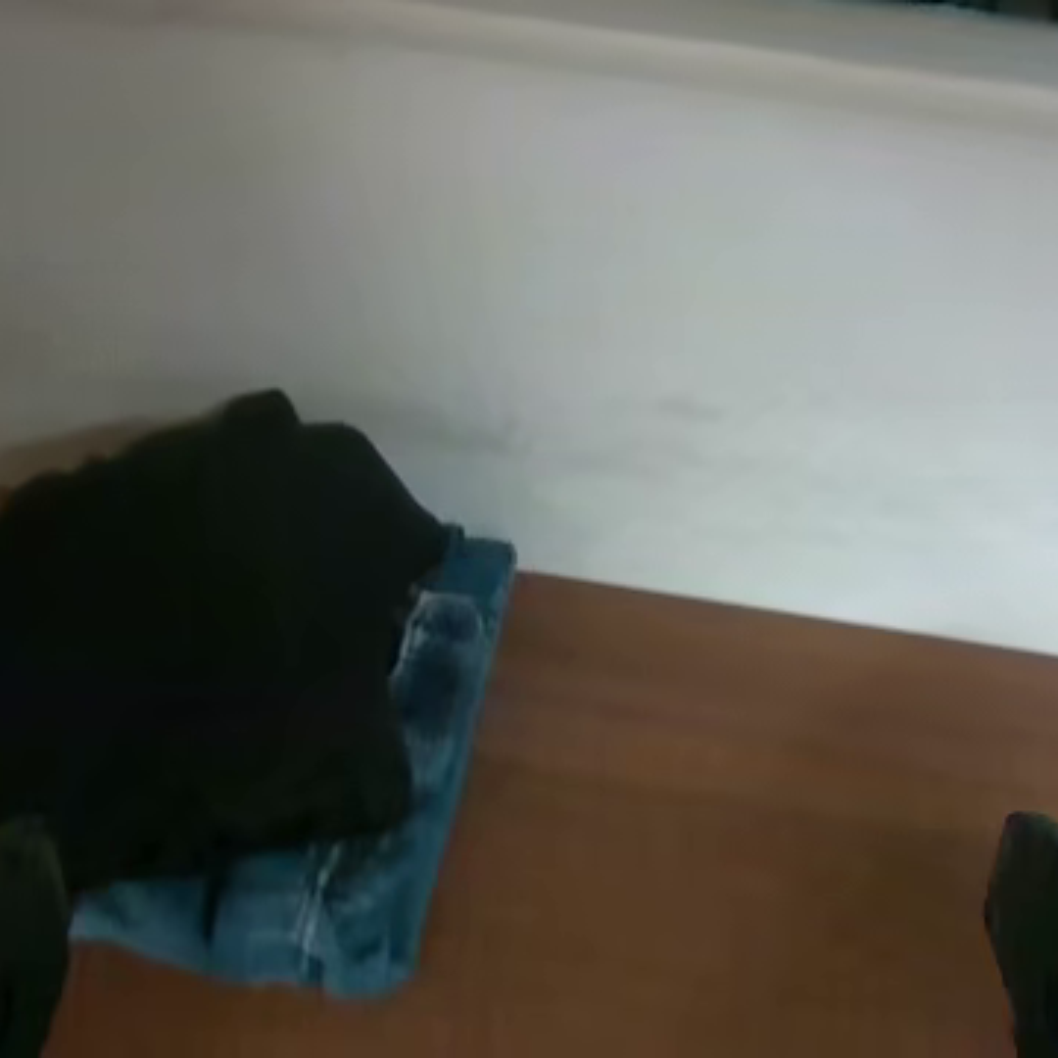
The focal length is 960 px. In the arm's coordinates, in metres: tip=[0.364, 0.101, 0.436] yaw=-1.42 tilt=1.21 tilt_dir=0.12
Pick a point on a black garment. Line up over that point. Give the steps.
Black garment: pixel (166, 662)
Going straight down, the gripper lands: below the image
Error right in the image: about -0.156 m
Error up in the image: about 0.226 m
Image right, in the arm's axes = (cos(yaw), sin(yaw)) = (cos(-1.42), sin(-1.42)) = (0.150, -0.989)
Image up, in the arm's axes = (-sin(yaw), cos(yaw)) = (0.989, 0.150)
Move = error right * image right + error up * image up = -0.156 * (0.150, -0.989) + 0.226 * (0.989, 0.150) = (0.200, 0.188) m
New position = tip + move = (0.364, 0.101) + (0.200, 0.188) = (0.564, 0.289) m
Distance to move = sqrt(0.200^2 + 0.188^2) = 0.274 m
Lined up to begin with (within 0.02 m)? 0.274 >= 0.02, so no
